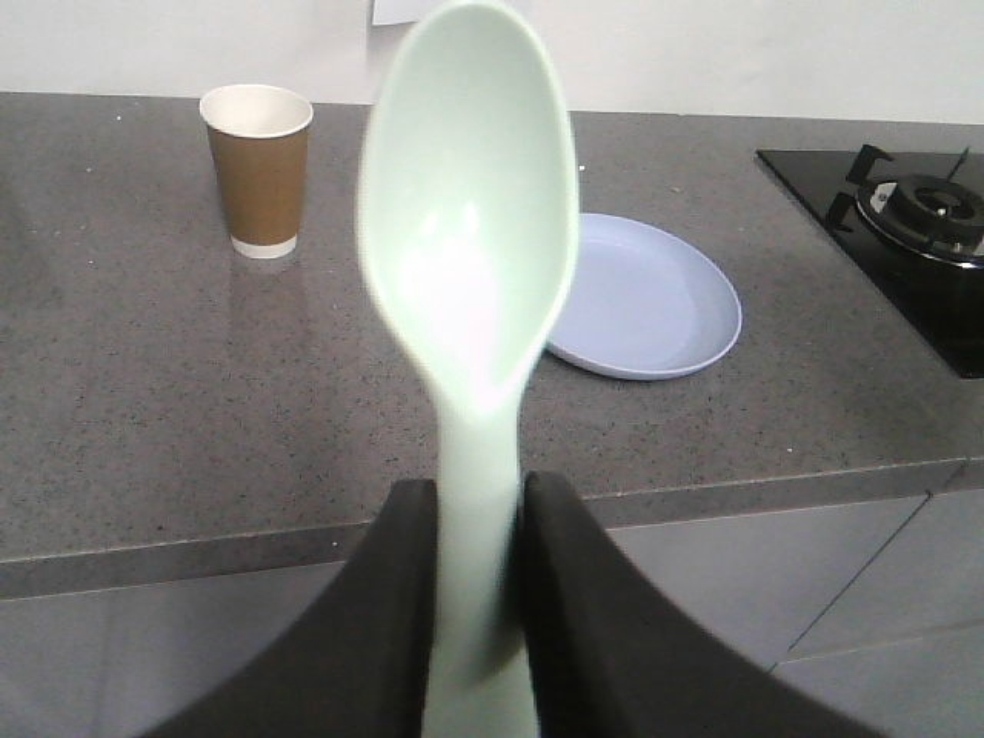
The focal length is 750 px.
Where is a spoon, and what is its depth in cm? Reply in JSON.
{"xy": [466, 177], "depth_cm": 13.9}
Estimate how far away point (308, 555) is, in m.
0.52
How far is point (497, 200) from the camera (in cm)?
13.9
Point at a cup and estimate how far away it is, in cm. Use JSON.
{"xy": [257, 123], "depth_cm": 65.8}
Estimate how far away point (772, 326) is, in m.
0.72
